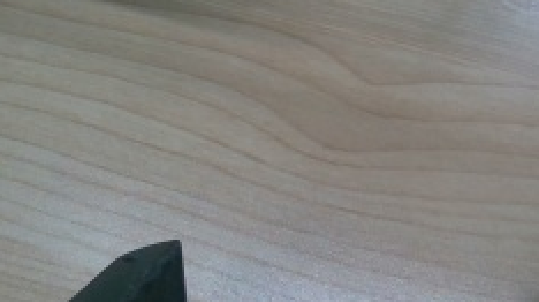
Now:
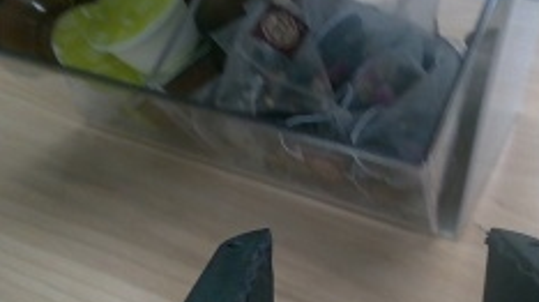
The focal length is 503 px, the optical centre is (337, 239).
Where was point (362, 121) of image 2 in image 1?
out of view
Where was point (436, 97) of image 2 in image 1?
out of view
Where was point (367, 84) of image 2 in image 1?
out of view
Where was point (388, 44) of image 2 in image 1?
out of view
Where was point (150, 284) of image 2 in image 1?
out of view
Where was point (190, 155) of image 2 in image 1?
out of view
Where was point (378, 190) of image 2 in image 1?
out of view
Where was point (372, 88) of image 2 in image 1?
out of view
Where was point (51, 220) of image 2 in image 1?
out of view
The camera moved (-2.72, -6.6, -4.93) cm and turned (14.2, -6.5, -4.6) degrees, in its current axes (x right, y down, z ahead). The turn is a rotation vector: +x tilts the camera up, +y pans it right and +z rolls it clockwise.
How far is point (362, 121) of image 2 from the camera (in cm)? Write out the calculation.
Match in image 1: out of view, so can't triangulate
Estimated depth ≈ 20.7 cm
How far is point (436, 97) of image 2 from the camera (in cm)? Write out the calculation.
Match in image 1: out of view, so can't triangulate
Estimated depth ≈ 19.6 cm
